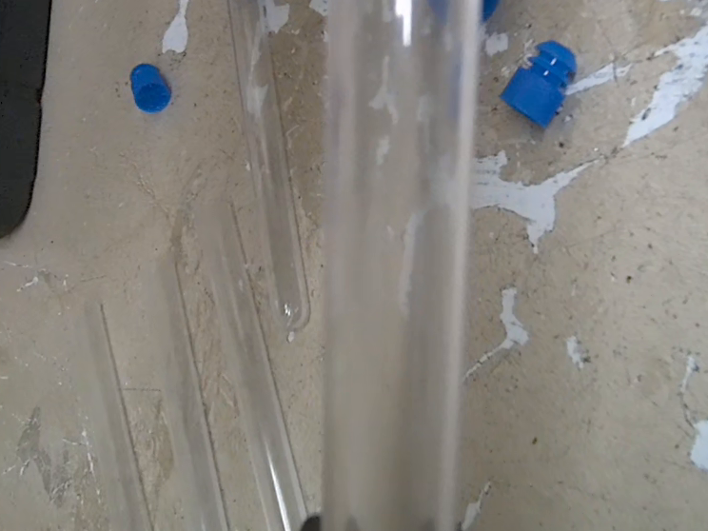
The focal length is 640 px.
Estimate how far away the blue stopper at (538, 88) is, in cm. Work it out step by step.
True span ≈ 2.1 cm
Edges: (522, 113), (565, 48)
Span in the image = √((565 − 522)² + (113 − 48)²) = 78 px
Depth = focal length × true span ÷ span in the image = 640 × 2.1 ÷ 78 = 17.2 cm
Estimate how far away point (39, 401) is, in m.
0.349
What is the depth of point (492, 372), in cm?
19.0
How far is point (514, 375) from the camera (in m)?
0.186
